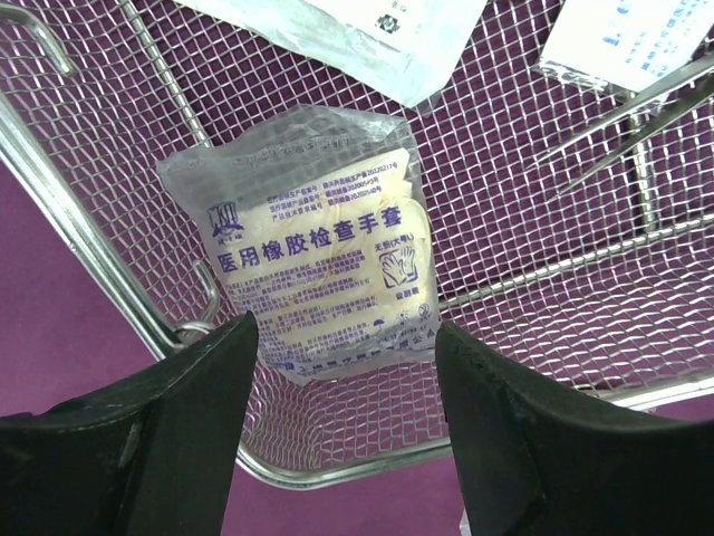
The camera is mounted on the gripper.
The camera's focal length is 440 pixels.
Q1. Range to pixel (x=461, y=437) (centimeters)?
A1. I'd estimate 11.3 cm.

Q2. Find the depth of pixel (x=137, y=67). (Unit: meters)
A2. Depth: 0.164 m.

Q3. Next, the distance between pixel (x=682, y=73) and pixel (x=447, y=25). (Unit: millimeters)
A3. Approximately 81 mm.

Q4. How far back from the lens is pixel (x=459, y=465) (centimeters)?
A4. I'd say 11.5 cm.

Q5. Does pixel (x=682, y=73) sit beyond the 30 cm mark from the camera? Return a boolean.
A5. False

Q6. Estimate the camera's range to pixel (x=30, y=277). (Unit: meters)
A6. It's about 0.217 m away.

